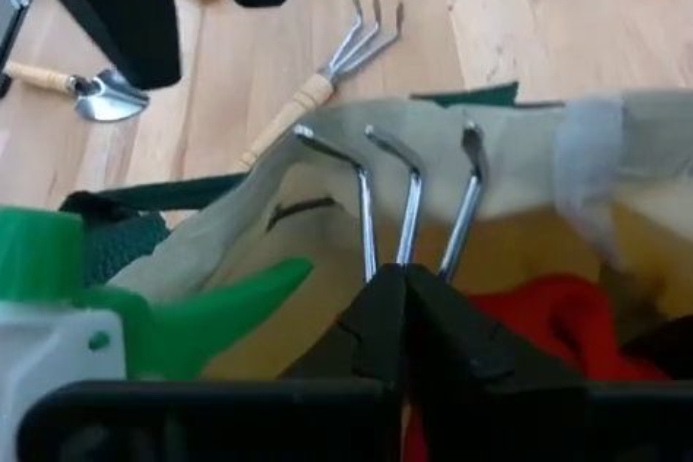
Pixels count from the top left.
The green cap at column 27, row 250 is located 2.8 inches from the end effector's fingertips.
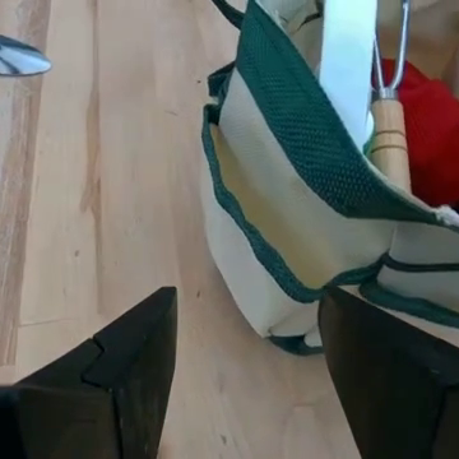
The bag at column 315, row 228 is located 1.4 inches from the end effector's fingertips.
